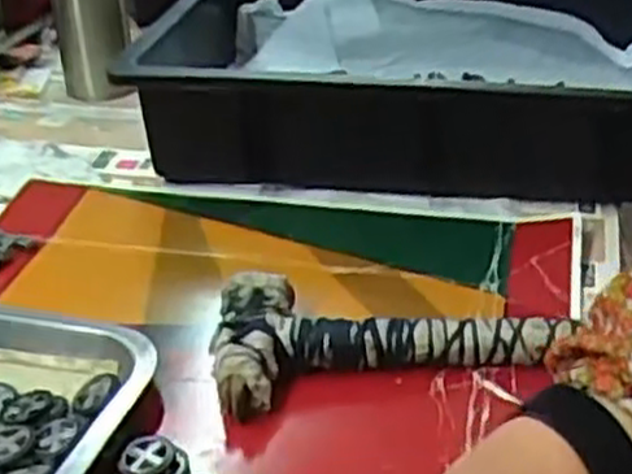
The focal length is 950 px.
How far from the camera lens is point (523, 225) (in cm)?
63.6

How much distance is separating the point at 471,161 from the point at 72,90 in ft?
1.343

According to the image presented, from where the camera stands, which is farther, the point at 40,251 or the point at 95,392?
the point at 40,251

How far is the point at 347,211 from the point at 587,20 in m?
0.301

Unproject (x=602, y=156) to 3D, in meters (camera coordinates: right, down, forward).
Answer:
(0.198, -0.056, 0.637)

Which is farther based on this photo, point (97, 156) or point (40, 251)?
point (97, 156)

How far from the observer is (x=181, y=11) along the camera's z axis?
2.637 ft

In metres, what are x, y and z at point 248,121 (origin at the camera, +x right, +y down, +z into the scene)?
(-0.046, -0.081, 0.676)

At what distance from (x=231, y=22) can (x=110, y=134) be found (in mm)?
149

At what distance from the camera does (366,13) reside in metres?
0.825

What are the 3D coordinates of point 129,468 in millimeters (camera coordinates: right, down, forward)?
(-90, 113, 481)

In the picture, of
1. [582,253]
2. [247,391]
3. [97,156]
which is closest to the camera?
[247,391]

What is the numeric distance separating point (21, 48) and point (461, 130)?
467 mm

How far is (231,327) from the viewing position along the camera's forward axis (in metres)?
0.525

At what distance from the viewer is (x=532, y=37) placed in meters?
0.817

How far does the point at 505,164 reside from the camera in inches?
25.94

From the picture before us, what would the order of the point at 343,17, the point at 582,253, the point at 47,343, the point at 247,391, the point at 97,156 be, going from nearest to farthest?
the point at 247,391
the point at 47,343
the point at 582,253
the point at 97,156
the point at 343,17

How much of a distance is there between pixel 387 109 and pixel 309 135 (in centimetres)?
7.0

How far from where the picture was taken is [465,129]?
646 millimetres

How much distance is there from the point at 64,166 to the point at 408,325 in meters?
0.316

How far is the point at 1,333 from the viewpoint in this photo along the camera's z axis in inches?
22.26

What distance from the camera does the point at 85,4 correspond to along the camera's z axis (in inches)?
33.44
